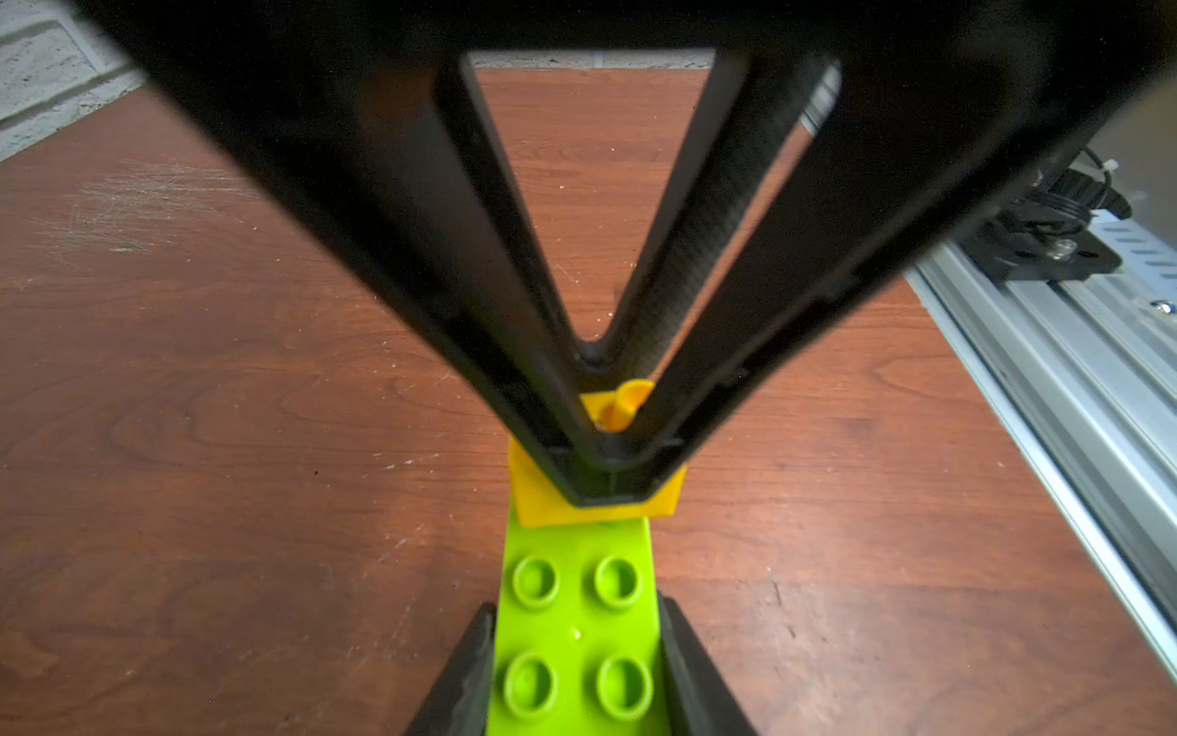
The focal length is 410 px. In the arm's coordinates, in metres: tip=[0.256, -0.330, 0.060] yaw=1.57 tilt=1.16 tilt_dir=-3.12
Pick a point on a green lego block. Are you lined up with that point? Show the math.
Green lego block: at (578, 645)
Where the gripper would land if it went straight down: (580, 612)
Error right in the image ≈ 0.000 m
Error up in the image ≈ -0.007 m
Image right, in the arm's axes = (cos(yaw), sin(yaw)) = (cos(1.57), sin(1.57)) = (0.001, 1.000)
Image up, in the arm's axes = (-sin(yaw), cos(yaw)) = (-1.000, 0.001)
Move = error right × image right + error up × image up = 0.000 × (0.001, 1.000) + (-0.007) × (-1.000, 0.001) = (0.007, 0.000) m
New position = tip + move = (0.256, -0.330) + (0.007, 0.000) = (0.263, -0.330) m
Distance to move = √(0.007² + 0.000²) = 0.007 m
Lined up (within 0.02 m)? 0.007 < 0.02, so yes
